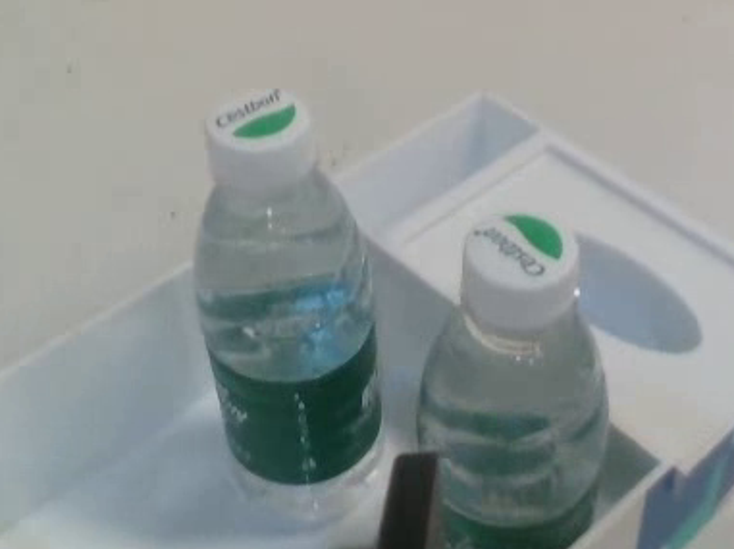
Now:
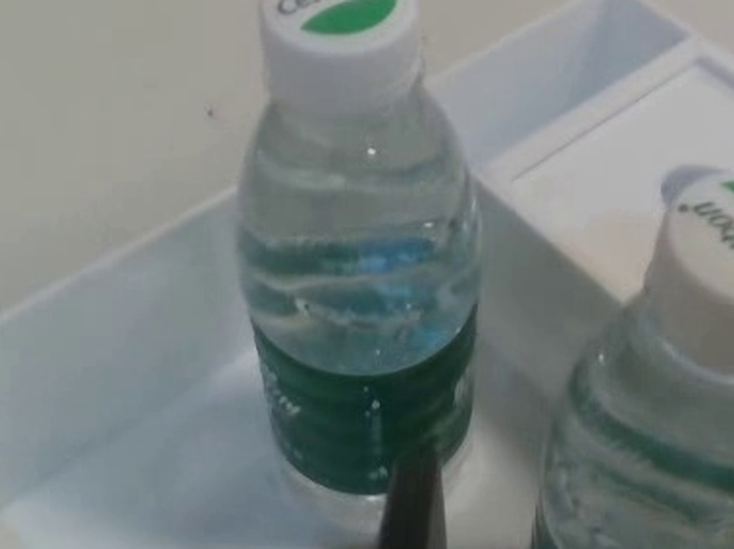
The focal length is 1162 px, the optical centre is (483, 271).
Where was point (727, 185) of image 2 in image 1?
[506, 218]
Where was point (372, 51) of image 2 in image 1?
[279, 148]
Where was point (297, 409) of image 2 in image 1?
[244, 415]
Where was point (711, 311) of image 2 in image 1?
[495, 296]
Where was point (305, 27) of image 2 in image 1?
[234, 134]
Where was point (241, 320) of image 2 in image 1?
[202, 359]
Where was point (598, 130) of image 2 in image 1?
[470, 204]
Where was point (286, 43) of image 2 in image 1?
[222, 145]
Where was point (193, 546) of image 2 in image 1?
[171, 538]
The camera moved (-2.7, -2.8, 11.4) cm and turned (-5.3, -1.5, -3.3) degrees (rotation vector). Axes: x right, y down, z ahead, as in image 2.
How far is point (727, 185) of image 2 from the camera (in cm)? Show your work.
Same point in image 1: (506, 218)
Lens distortion: small
With the camera's turn undone = (506, 218) rotated by (5.3, 1.5, 3.3) degrees = (543, 112)
Shift in x = 543 − 727 = -184 px
Pixels from centre = 543 − 483 = 60 px
Depth = (focal length × move right − pixels from centre × move ahead) / shift = (1162 × (-2.7) − 60 × 11.4) / (-184) = (-3137.4 − 684) / (-184) = -3821.4 / (-184) = 20.8 cm
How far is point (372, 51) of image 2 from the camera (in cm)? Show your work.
Same point in image 1: (279, 148)
Lens distortion: small
With the camera's turn undone = (279, 148) rotated by (5.3, 1.5, 3.3) degrees = (318, 28)
Shift in x = 318 − 372 = -54 px
Pixels from centre = 318 − 483 = -165 px
Depth = (focal length × move right − pixels from centre × move ahead) / shift = (1162 × (-2.7) − (-165) × 11.4) / (-54) = (-3137.4 − (-1881)) / (-54) = -1256.4 / (-54) = 23.3 cm
